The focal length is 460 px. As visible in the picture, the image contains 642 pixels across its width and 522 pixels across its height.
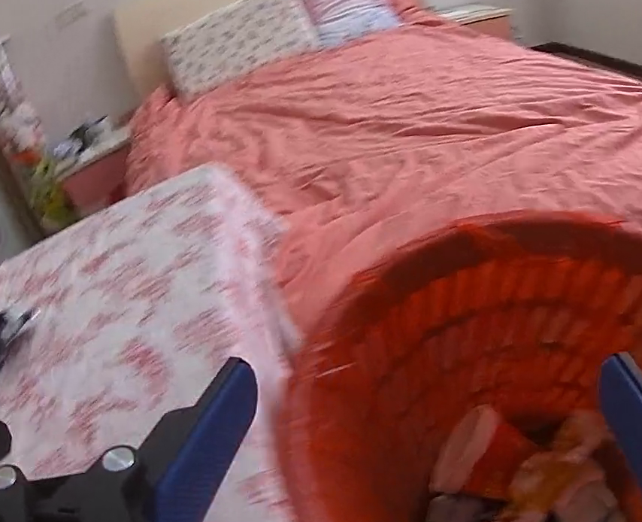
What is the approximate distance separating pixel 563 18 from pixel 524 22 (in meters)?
0.279

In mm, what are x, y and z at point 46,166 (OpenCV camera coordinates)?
(-1412, -438, 2004)

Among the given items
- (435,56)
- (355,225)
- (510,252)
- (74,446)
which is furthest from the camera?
(435,56)

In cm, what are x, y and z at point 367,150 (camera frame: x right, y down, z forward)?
(10.4, -25.4, 104.7)

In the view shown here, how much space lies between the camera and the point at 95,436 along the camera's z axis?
251mm

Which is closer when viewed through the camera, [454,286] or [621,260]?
[621,260]

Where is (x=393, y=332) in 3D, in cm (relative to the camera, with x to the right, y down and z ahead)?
(5.0, 5.0, 31.8)

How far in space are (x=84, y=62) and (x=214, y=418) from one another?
8.093 feet

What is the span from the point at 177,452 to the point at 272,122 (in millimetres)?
1408

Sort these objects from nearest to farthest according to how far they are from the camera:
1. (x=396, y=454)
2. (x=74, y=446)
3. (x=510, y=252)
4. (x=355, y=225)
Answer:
(x=74, y=446), (x=510, y=252), (x=396, y=454), (x=355, y=225)

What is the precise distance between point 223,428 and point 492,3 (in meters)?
3.020

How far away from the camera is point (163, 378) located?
274 mm

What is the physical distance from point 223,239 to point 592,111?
0.937 metres

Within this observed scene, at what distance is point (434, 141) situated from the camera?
99.8 centimetres

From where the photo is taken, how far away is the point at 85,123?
2075 millimetres

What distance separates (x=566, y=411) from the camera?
0.375 m

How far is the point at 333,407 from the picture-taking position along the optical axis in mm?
261

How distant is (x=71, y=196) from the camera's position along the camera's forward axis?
6.403 feet

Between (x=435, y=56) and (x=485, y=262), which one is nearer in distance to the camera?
(x=485, y=262)

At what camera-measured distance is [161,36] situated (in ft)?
6.430

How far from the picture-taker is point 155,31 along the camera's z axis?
194.5 cm

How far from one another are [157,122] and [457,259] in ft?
5.559
